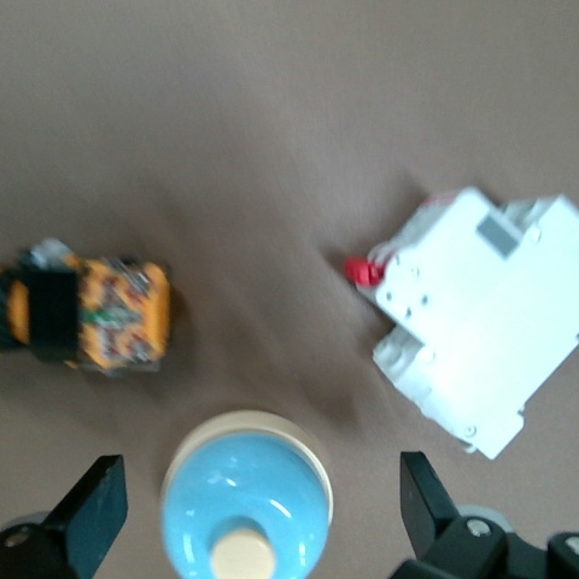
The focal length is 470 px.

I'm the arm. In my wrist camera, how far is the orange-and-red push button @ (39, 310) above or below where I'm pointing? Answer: 2.2 in up
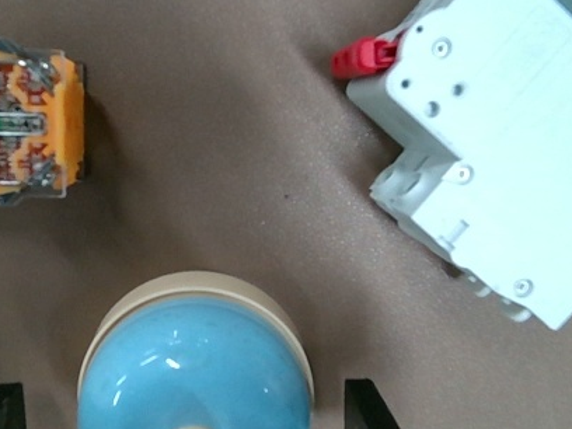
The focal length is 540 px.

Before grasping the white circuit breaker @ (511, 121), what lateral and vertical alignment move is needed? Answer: 2.8 in to the right, 3.2 in up
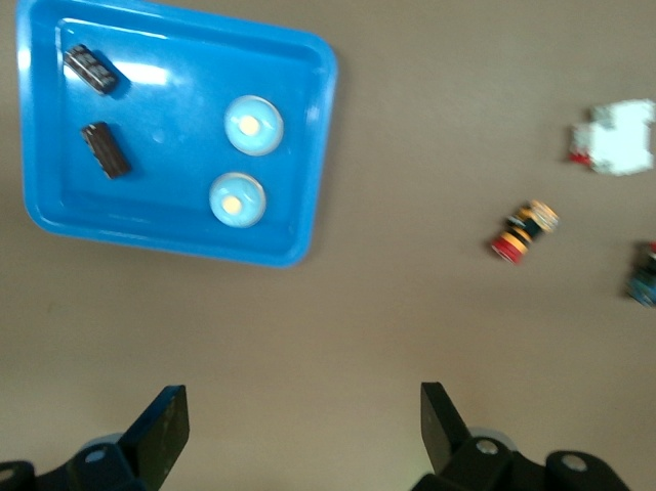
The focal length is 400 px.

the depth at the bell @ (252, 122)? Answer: 16.8 in
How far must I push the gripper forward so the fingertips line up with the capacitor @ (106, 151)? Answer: 12.0 in
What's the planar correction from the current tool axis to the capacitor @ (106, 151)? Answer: 9.5 in to the left, 5.3 in up
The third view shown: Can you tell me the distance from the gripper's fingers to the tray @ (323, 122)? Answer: 13.3 in
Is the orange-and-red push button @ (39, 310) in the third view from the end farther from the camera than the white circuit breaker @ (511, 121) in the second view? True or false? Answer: True
